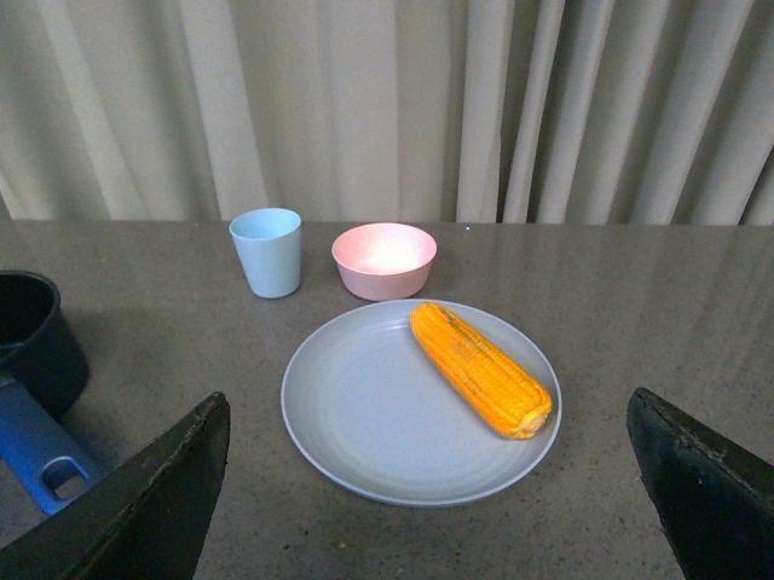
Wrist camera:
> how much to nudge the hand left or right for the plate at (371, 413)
left: 0.8 inches
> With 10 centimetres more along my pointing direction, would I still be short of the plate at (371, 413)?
yes
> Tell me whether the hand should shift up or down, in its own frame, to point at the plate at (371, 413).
down
